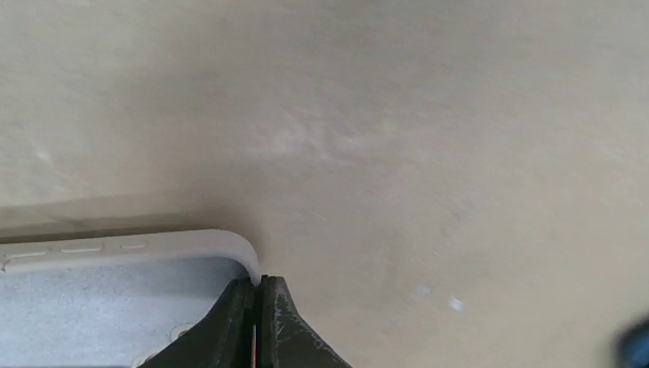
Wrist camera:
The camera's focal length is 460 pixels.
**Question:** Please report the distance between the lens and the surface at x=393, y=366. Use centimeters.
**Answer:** roughly 21 cm

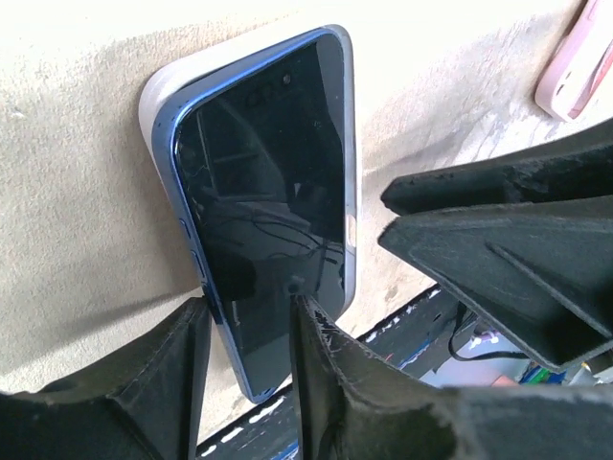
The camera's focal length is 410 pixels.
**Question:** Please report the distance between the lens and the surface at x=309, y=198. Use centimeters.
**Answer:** roughly 15 cm

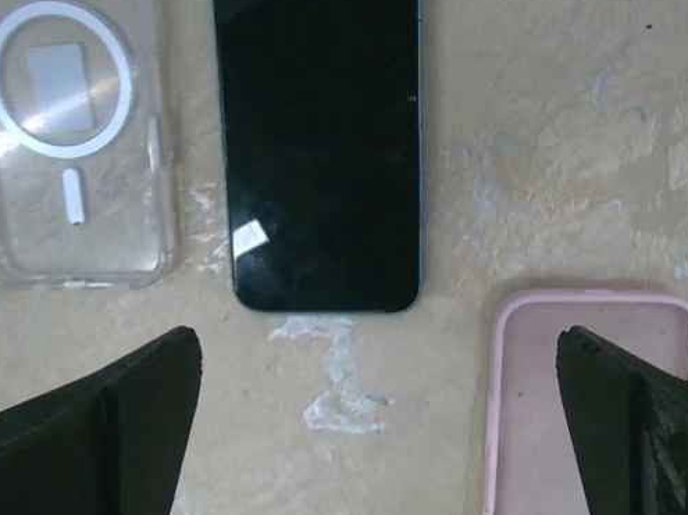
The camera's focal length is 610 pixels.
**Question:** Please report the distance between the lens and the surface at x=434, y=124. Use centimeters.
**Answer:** roughly 22 cm

